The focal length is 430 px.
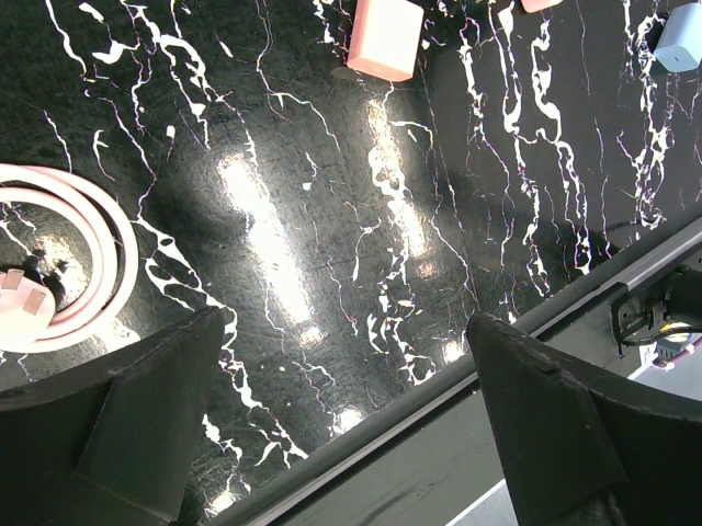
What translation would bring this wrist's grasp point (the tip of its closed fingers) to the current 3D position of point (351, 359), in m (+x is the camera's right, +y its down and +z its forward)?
(0.001, 0.054, 0.189)

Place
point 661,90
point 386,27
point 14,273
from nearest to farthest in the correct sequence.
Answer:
point 14,273, point 386,27, point 661,90

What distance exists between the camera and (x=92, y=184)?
233mm

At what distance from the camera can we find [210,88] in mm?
255

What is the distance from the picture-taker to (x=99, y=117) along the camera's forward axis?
234 mm

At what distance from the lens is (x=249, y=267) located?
0.288m

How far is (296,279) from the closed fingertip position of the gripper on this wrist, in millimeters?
160

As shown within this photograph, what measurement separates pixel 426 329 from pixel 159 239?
0.219 metres

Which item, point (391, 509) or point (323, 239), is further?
point (391, 509)

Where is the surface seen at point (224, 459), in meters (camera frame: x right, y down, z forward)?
(-0.093, 0.140, 0.308)

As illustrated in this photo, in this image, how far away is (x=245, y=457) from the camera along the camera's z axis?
0.316 m

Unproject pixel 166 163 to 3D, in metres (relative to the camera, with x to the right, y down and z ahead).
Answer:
(-0.111, -0.061, 0.253)

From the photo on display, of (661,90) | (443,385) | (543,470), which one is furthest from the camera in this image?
(661,90)

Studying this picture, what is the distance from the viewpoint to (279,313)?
0.996ft

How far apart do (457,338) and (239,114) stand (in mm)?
256

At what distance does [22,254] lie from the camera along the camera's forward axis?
0.231 m

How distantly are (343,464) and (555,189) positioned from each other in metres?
0.313

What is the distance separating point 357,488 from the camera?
36.5 cm

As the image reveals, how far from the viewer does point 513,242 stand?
387 mm

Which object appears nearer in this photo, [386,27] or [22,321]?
[22,321]

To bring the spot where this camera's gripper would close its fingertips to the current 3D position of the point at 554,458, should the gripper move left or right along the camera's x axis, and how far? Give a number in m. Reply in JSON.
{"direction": "right", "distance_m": 0.045}

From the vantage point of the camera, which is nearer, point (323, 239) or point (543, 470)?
point (543, 470)

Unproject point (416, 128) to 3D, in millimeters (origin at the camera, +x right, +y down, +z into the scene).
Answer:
(48, -104, 320)

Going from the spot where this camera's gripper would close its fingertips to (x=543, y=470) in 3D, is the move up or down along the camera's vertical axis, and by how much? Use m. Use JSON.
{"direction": "down", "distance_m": 0.026}

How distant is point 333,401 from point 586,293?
307mm

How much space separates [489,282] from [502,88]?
0.164m

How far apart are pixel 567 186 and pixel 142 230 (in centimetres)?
36.5
